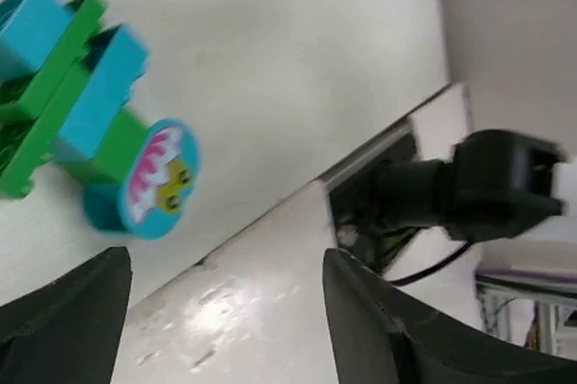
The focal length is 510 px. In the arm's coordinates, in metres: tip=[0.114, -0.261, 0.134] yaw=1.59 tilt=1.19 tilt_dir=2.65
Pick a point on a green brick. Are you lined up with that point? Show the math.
Green brick: pixel (21, 98)
Going straight down, the gripper lands at: (29, 249)
Offset right in the picture ≈ -0.021 m
Offset up in the picture ≈ 0.059 m
Picture right, in the arm's axes = (cos(yaw), sin(yaw)) = (cos(1.59), sin(1.59)) = (-0.019, 1.000)
Picture up, in the arm's axes = (-sin(yaw), cos(yaw)) = (-1.000, -0.019)
Move = offset right × picture right + offset up × picture up = -0.021 × (-0.019, 1.000) + 0.059 × (-1.000, -0.019) = (-0.059, -0.022) m
Target = tip + move = (0.114, -0.261) + (-0.059, -0.022) = (0.055, -0.283) m
Distance to move = √((-0.059)² + (-0.022)²) = 0.063 m
Lined up (within 0.02 m)? 0.063 ≥ 0.02, so no
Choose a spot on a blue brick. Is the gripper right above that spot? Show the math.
Blue brick: pixel (18, 36)
Going straight down, the gripper lands at: (29, 249)
Offset right in the picture ≈ -0.023 m
Offset up in the picture ≈ 0.082 m
Picture right, in the arm's axes = (cos(yaw), sin(yaw)) = (cos(1.59), sin(1.59)) = (-0.019, 1.000)
Picture up, in the arm's axes = (-sin(yaw), cos(yaw)) = (-1.000, -0.019)
Move = offset right × picture right + offset up × picture up = -0.023 × (-0.019, 1.000) + 0.082 × (-1.000, -0.019) = (-0.082, -0.025) m
Target = tip + move = (0.114, -0.261) + (-0.082, -0.025) = (0.032, -0.286) m
Distance to move = √((-0.082)² + (-0.025)²) = 0.086 m
Lined up (within 0.02 m)? 0.086 ≥ 0.02, so no
